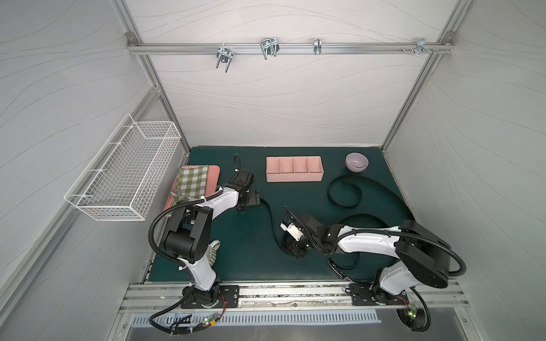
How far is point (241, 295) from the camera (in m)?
0.764
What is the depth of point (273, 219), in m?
0.961
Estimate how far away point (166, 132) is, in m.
0.724
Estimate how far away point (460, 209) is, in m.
0.769
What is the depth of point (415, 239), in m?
0.511
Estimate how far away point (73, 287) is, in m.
0.572
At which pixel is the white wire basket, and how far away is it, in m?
(124, 178), 0.701 m
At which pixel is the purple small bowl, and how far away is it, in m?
(357, 162), 1.135 m
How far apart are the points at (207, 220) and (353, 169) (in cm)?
82.0
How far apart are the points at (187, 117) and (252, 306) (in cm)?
92.4
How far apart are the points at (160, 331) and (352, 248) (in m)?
0.668
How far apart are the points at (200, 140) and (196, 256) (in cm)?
87.8
